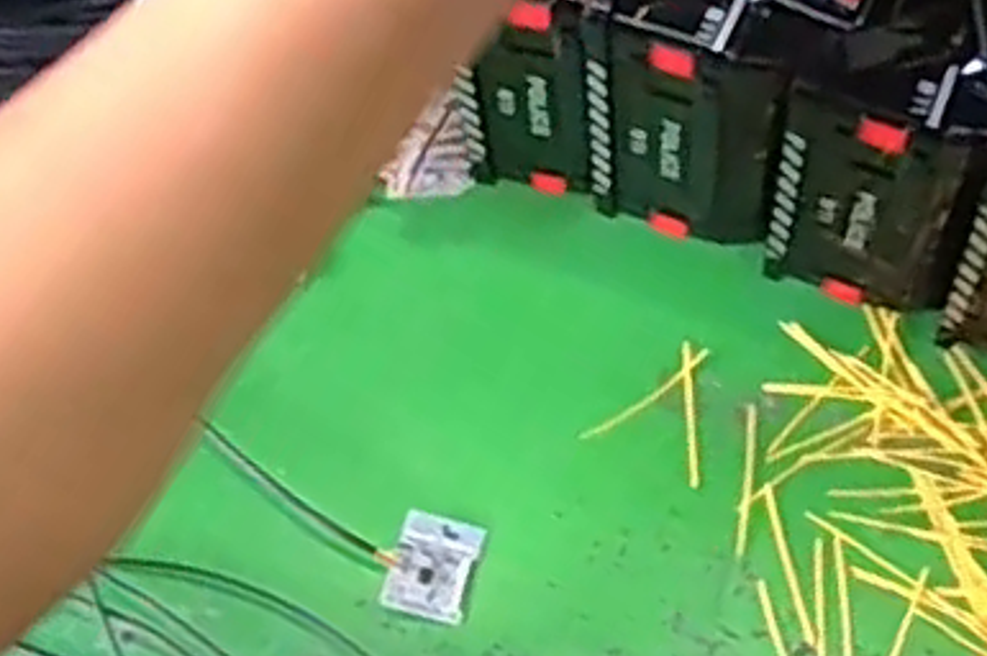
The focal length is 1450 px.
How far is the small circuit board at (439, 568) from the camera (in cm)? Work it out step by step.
Edges: (446, 517), (414, 619)
True size ≈ 3.3 cm
Size in pixels = √((446 - 414)² + (619 - 517)²) = 107 px
Depth = focal length × true size / size in pixels = 1450 × 3.3 / 107 = 44.7 cm
